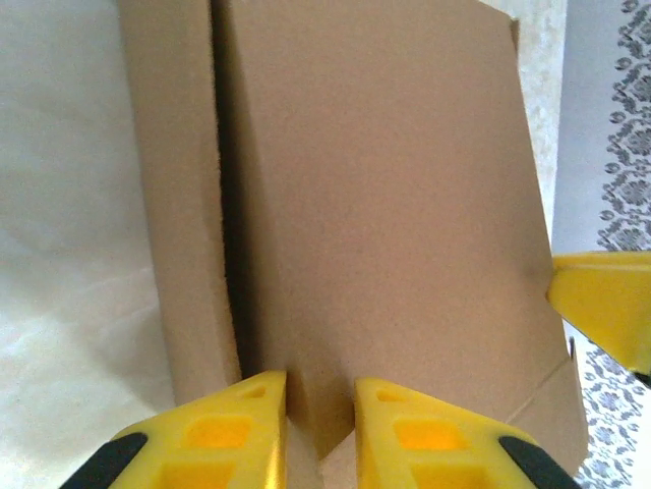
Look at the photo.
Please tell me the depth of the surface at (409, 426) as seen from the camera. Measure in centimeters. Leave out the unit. 7.1
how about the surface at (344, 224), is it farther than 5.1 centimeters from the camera Yes.
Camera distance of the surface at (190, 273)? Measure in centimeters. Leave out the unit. 10.2
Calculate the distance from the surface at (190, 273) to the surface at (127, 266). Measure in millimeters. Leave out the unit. 36
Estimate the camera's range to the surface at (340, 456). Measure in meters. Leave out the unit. 0.092
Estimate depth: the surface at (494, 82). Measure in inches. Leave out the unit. 6.0
